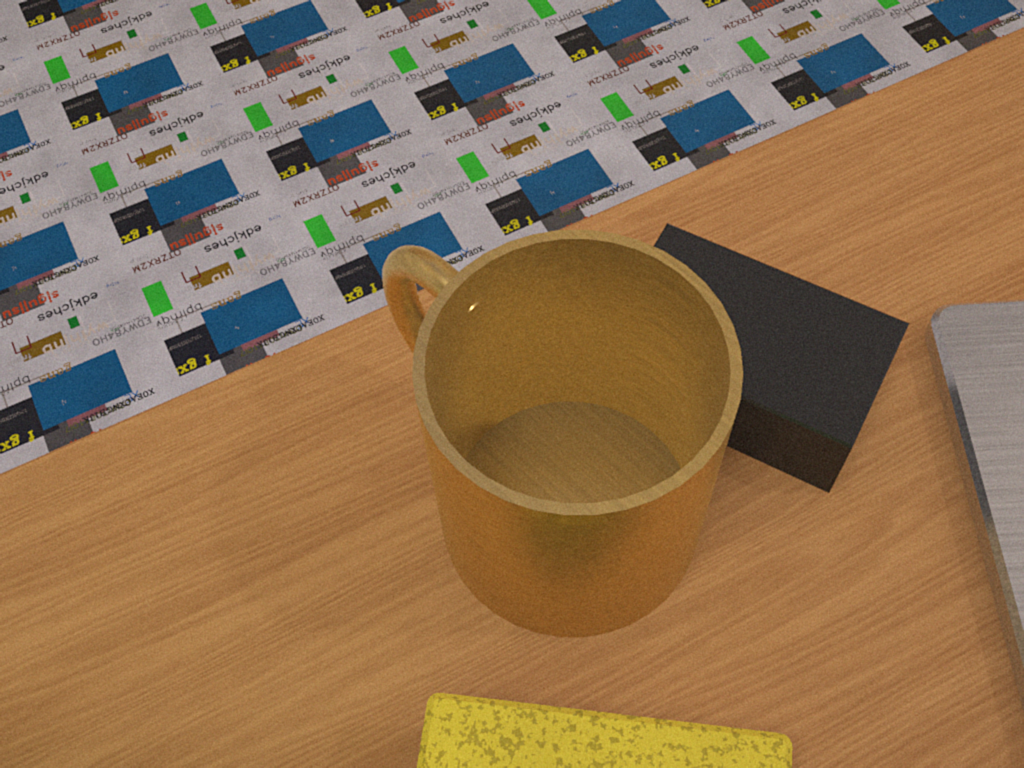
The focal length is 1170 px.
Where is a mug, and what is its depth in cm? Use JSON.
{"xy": [569, 420], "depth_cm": 38.4}
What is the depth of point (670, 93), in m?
1.28
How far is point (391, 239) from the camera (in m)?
1.20
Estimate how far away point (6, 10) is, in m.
1.37
